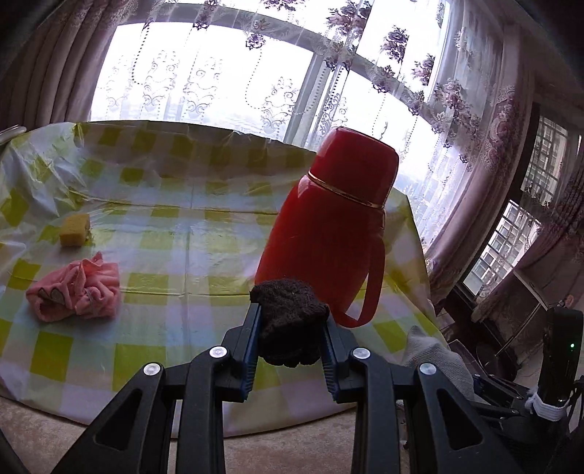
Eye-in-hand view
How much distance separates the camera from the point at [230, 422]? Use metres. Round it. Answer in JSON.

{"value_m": 0.15}

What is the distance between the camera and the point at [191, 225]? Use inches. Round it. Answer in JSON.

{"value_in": 15}

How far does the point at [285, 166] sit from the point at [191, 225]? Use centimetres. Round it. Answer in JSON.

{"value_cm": 34}

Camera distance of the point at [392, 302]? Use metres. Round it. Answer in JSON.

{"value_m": 0.37}

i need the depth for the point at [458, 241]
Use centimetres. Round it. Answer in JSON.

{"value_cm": 101}

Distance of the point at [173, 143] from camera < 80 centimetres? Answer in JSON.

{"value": true}

